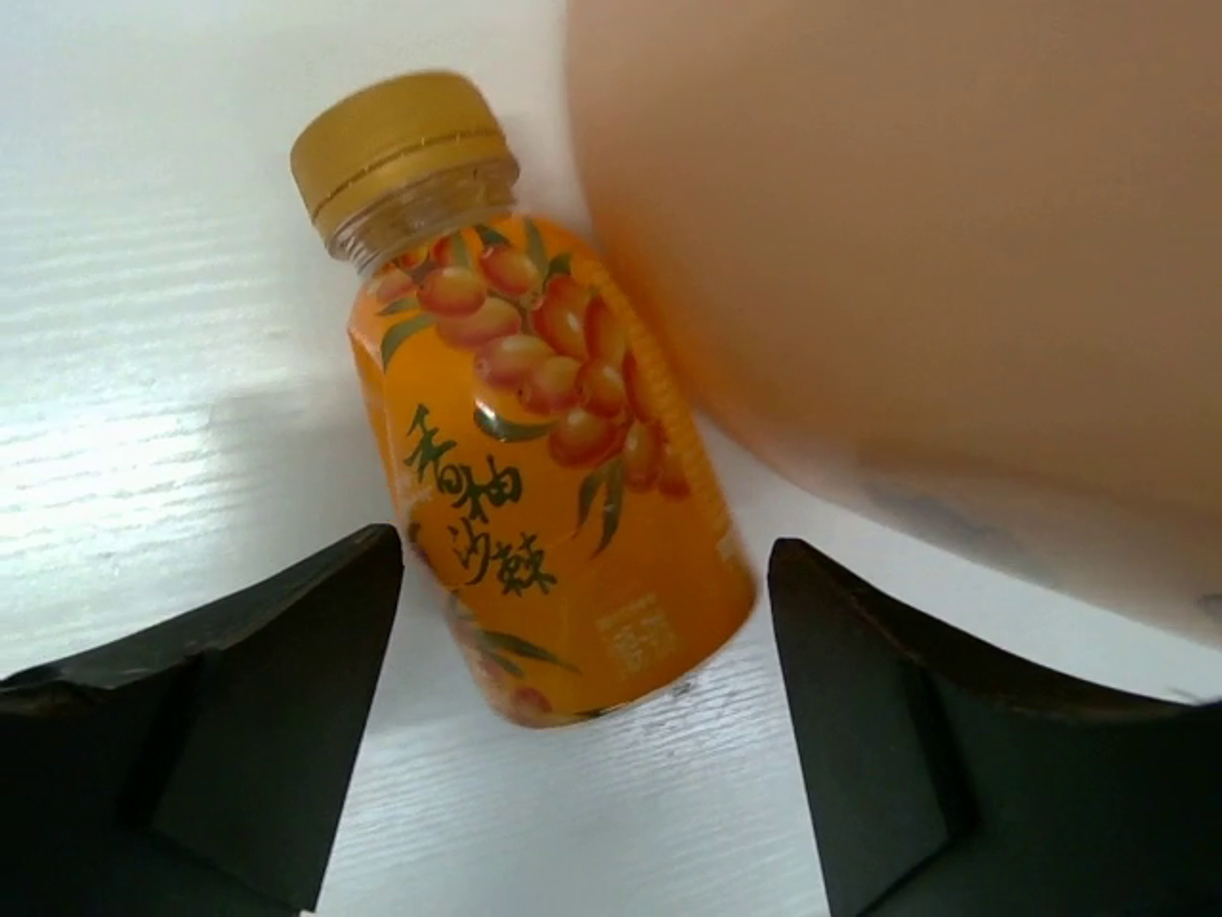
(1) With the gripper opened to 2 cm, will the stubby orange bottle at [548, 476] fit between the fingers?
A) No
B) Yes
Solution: A) No
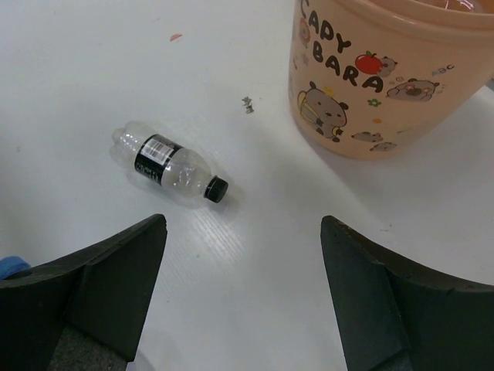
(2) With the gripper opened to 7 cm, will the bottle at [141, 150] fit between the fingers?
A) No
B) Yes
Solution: B) Yes
